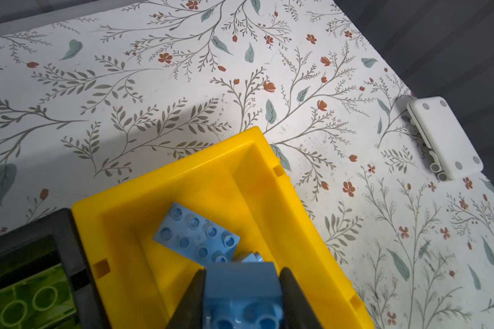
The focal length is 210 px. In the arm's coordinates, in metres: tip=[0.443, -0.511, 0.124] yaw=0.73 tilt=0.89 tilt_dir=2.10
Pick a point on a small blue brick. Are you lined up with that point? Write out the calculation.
Small blue brick: pixel (194, 236)
Going straight down, the gripper lands at: (240, 280)
Error right in the image ≈ -0.020 m
Error up in the image ≈ 0.022 m
Image right, in the arm's axes = (cos(yaw), sin(yaw)) = (cos(0.73), sin(0.73)) = (0.745, 0.667)
Image up, in the arm's axes = (-sin(yaw), cos(yaw)) = (-0.667, 0.745)
Move = error right · image right + error up · image up = -0.020 · (0.745, 0.667) + 0.022 · (-0.667, 0.745) = (-0.030, 0.003) m
New position = tip + move = (0.443, -0.511) + (-0.030, 0.003) = (0.413, -0.508) m
Distance to move = √((-0.030)² + 0.003²) = 0.030 m
Lined up (within 0.02 m)? 0.030 ≥ 0.02, so no
